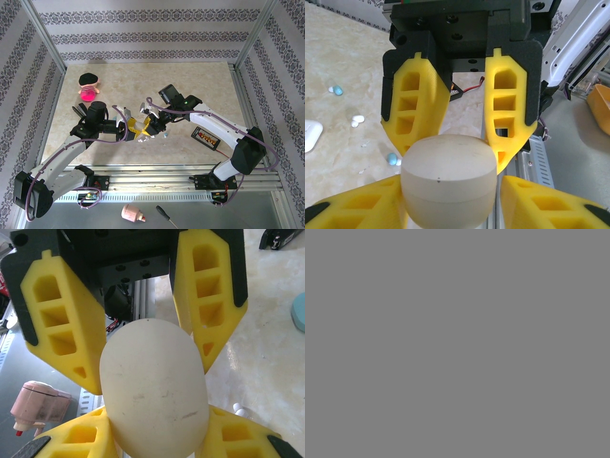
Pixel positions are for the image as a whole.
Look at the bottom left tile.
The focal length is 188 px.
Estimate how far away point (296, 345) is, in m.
0.27
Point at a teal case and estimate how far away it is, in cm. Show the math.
Location: (299, 312)
Opposite edges: (297, 296), (297, 328)
Apparent size = 328 − 296 = 32 px
Real size ≈ 4.8 cm
Depth = focal length × real size ÷ apparent size = 188 × 4.8 ÷ 32 = 28.2 cm
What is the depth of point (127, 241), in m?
0.10
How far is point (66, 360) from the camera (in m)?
0.08
